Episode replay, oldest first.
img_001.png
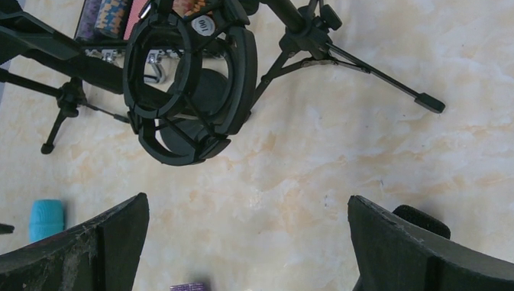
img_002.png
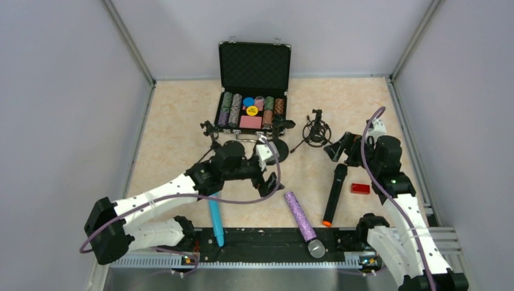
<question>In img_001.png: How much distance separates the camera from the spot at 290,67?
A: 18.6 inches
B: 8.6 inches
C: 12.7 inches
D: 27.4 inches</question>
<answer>C</answer>
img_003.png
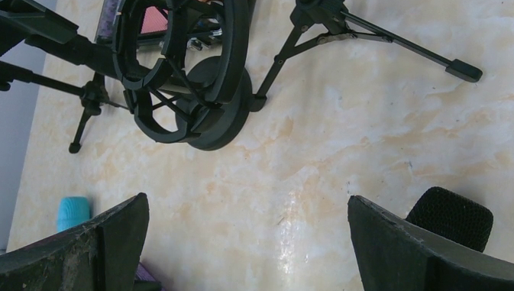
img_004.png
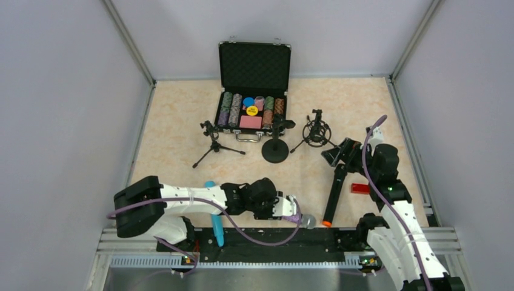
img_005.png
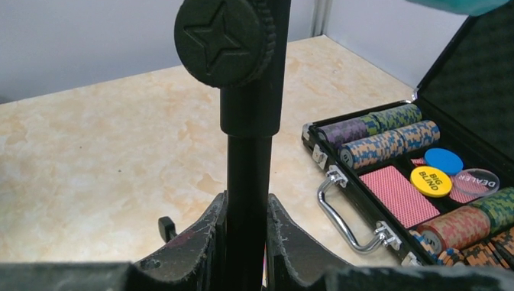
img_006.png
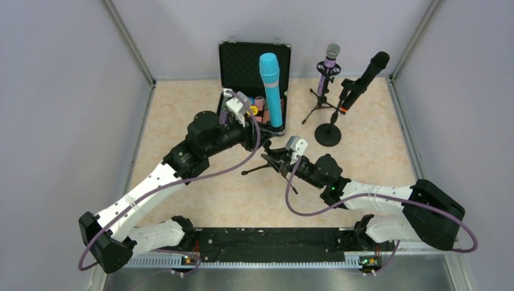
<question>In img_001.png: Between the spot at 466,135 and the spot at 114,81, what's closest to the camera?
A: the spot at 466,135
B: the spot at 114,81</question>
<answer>A</answer>
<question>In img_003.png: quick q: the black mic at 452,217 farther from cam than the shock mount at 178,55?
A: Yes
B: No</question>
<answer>A</answer>
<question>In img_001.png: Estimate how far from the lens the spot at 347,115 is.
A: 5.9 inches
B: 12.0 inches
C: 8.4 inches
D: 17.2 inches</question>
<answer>B</answer>
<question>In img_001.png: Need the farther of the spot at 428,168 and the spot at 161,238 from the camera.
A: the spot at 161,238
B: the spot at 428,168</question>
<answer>A</answer>
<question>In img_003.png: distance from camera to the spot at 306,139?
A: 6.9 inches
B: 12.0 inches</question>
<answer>B</answer>
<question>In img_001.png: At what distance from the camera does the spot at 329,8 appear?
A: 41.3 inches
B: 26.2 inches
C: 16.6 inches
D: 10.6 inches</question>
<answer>D</answer>
